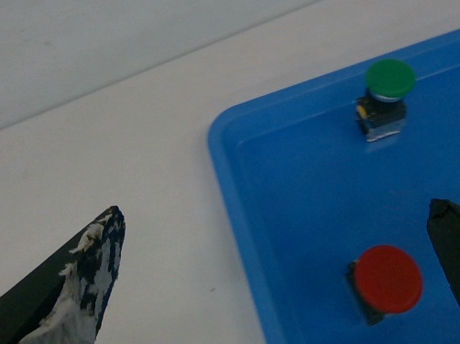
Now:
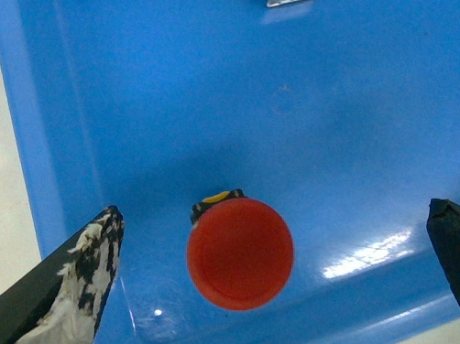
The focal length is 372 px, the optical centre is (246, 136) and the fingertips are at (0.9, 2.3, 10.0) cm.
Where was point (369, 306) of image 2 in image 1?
out of view
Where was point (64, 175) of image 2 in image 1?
[261, 254]
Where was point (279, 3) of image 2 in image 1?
[375, 138]
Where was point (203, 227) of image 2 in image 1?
[362, 261]
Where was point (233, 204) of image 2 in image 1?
[378, 248]
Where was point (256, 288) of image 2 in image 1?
[402, 296]
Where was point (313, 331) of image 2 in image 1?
out of view
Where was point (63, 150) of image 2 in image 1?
[258, 239]
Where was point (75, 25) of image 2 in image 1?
[250, 167]
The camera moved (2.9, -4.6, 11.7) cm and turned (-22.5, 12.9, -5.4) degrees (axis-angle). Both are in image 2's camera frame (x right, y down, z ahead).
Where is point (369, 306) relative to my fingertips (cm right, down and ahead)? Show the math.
Match in image 1: out of view, so can't triangulate
Depth by eye ≈ 18.9 cm
Right of the camera = (x - centre x) × depth / focal length = (369 - 246) × 18.9 / 372 = 6.2 cm
Down from the camera = (y - centre y) × depth / focal length = (306 - 136) × 18.9 / 372 = 8.6 cm
From the fingertips = (right, down, depth) - fingertips = (6.2, 8.6, 18.9) - (0.9, 2.3, 10.0) = (5.3, 6.3, 8.9) cm
Between the fingers? no
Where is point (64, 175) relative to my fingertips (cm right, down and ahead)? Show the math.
Match in image 1: (261, 254)
Lens distortion: small
With the camera's turn undone = (261, 254) rotated by (22.5, -12.9, 5.4) degrees = (173, 101)
Disparity in x = 173 - 64 = 109 px
Pixels from centre = 173 - 246 = -73 px
Depth = (focal length × move right - pixels from centre × move ahead) / disparity = (372 × 2.9 - (-73) × 11.7) / 109 = (1078.8 - (-854.1)) / 109 = 1932.9 / 109 = 17.7 cm
Right of the camera = (x - centre x) × depth / focal length = (64 - 246) × 17.7 / 372 = -8.7 cm
Down from the camera = (y - centre y) × depth / focal length = (175 - 136) × 17.7 / 372 = 1.9 cm
From the fingertips = (right, down, depth) - fingertips = (-8.7, 1.9, 17.7) - (0.9, 2.3, 10.0) = (-9.6, -0.4, 7.7) cm
Between the fingers? no
